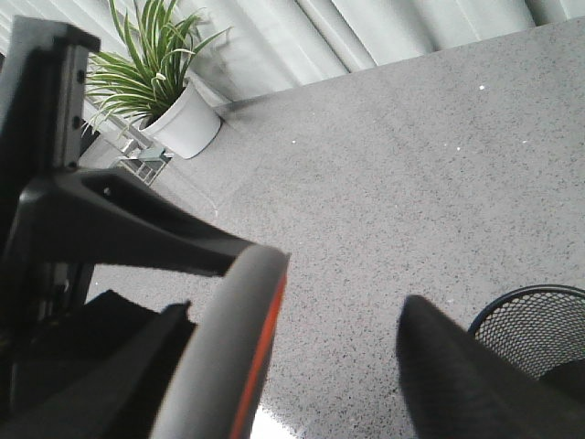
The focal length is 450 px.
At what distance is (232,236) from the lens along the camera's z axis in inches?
6.21

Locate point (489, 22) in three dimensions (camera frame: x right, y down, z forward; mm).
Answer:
(263, -255, 614)

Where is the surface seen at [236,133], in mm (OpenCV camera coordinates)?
(-141, -182, 1062)

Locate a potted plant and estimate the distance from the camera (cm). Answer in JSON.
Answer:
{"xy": [173, 101], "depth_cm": 108.1}

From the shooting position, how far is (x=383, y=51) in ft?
2.488

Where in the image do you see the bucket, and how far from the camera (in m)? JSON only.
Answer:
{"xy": [538, 330], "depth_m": 0.286}

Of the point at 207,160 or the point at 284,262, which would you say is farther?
the point at 207,160

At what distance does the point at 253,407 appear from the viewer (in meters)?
0.075

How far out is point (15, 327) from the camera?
149 millimetres

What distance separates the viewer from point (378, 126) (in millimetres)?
671

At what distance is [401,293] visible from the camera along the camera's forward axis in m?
0.446

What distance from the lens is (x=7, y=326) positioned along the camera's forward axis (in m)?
0.147

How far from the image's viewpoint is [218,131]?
45.62 inches

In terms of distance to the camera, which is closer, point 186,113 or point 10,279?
point 10,279

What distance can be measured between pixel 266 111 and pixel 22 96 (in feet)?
2.983

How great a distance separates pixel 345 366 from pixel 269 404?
0.315ft

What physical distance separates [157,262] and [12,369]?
0.063 metres

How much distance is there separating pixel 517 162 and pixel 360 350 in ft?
0.811

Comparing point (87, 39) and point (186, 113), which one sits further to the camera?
point (186, 113)
